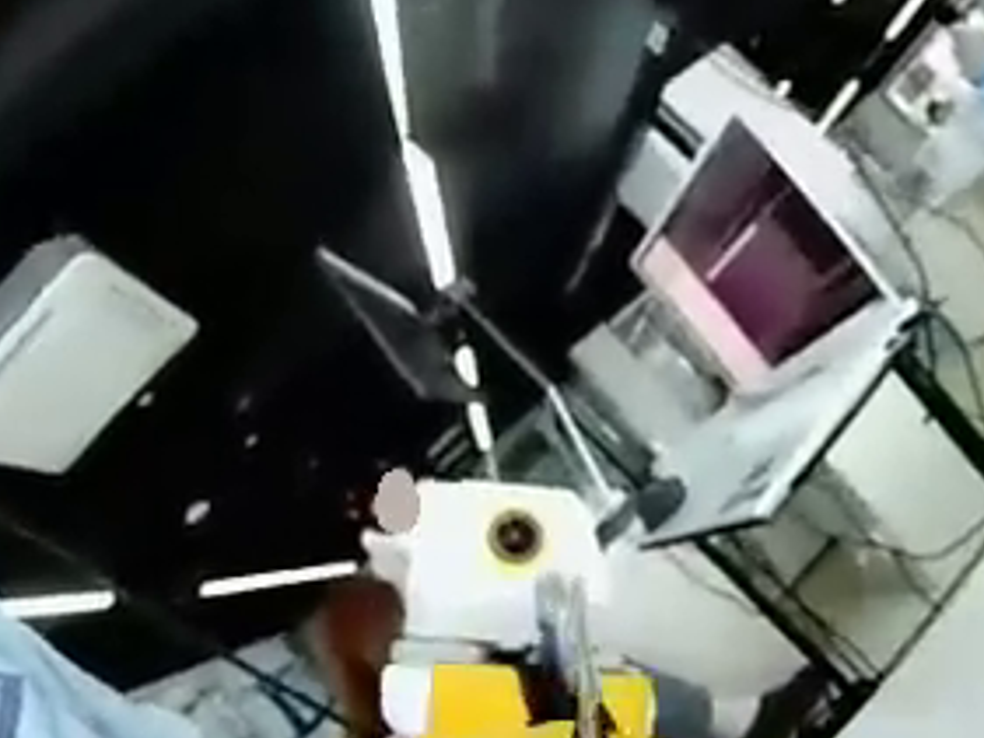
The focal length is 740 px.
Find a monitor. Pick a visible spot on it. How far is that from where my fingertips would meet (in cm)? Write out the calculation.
Where the fingertips would meet: at (655, 694), depth ~ 12.8 cm
Monitor: at (744, 260), depth ~ 76.6 cm
Ahead = object depth - fingertip depth = 76.6 - 12.8 = 63.8 cm
Right of the fingertips ~ 14.8 cm
Down from the fingertips ~ -19.6 cm
Total distance = sqrt(ahead**2 + right**2 + down**2) = sqrt(63.8**2 + 14.8**2 + (-19.6)**2) = 68.4 cm
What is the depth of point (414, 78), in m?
0.924
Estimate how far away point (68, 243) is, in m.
1.862
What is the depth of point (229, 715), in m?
4.019
